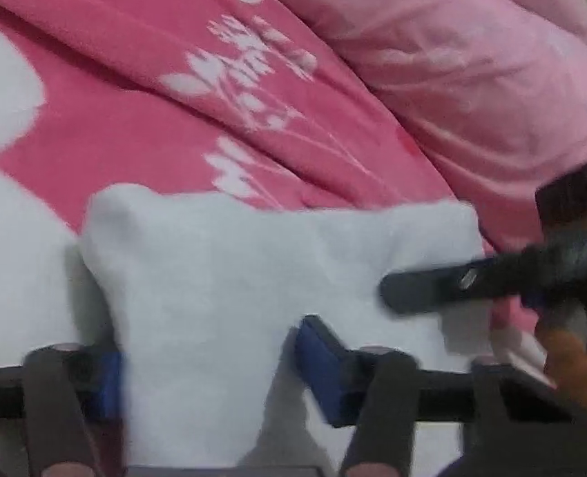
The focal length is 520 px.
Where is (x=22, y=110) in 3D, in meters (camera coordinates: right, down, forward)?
(-0.096, -0.045, 0.161)

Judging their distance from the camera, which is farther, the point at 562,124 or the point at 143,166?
the point at 562,124

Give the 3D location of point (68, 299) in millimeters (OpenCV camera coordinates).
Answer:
(-62, 18, 132)

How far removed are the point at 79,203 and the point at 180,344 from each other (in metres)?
0.063

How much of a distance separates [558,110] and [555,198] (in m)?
0.133

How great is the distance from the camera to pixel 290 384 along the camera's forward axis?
148 mm

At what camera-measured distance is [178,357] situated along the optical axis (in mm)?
127

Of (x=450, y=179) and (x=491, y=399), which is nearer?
(x=491, y=399)

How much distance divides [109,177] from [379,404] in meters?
0.130

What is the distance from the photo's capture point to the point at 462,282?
0.216m

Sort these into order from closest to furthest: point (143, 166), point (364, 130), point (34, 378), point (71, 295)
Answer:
1. point (34, 378)
2. point (71, 295)
3. point (143, 166)
4. point (364, 130)

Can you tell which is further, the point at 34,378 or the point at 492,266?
the point at 492,266

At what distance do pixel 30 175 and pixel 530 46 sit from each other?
0.439 m

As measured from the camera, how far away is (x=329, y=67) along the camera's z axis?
386mm

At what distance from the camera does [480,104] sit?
1.372 feet

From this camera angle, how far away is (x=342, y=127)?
13.18 inches

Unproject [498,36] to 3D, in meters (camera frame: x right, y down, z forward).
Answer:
(0.192, -0.177, 0.416)

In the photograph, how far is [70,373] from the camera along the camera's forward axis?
94 millimetres

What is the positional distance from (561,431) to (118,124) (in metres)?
0.182

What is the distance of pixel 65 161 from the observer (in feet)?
0.533

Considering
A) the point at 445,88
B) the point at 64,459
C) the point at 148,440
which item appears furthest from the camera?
the point at 445,88

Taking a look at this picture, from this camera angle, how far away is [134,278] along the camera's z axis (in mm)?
127

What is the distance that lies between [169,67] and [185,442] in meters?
0.170
